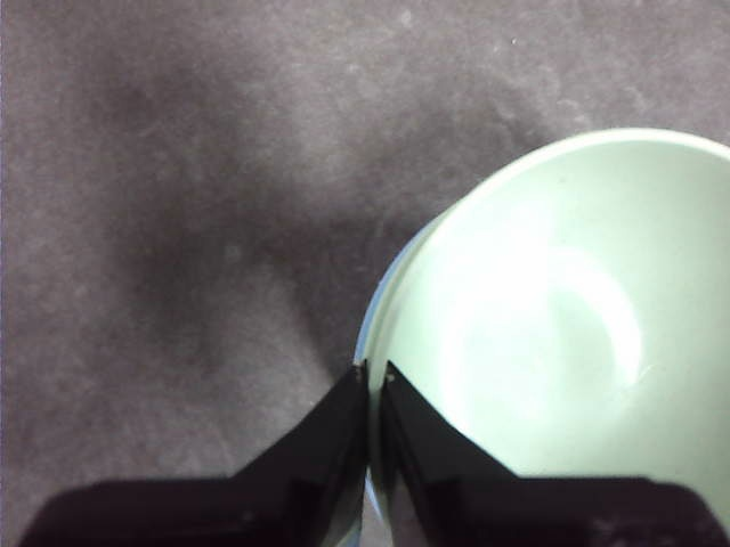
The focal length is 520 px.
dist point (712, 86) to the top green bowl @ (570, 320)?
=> about 18.0 centimeters
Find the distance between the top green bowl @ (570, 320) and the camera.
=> about 16.3 centimeters
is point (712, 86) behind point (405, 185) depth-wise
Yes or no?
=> yes
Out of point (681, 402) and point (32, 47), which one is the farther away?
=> point (32, 47)
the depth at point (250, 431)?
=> about 19.5 centimeters
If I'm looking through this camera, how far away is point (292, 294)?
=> about 20.6 centimeters
